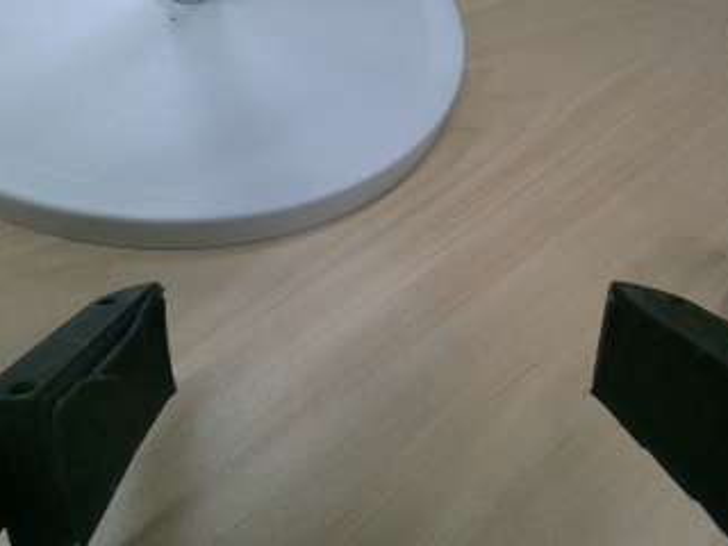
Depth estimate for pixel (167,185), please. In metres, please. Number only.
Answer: 0.129
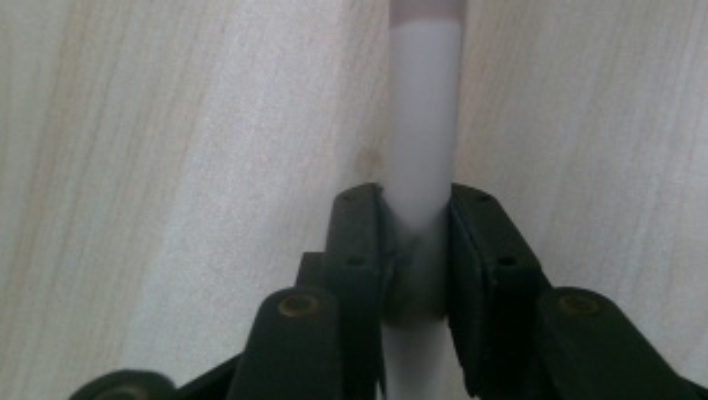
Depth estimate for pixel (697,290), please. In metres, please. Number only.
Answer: 0.113
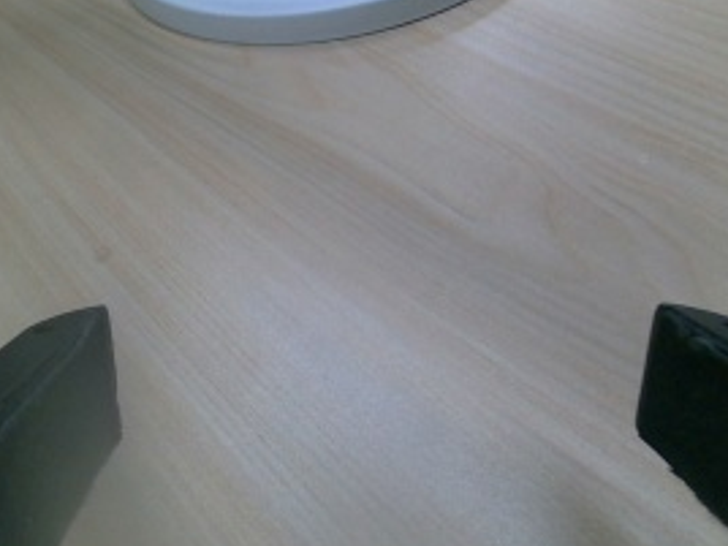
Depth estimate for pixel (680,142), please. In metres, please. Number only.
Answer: 0.176
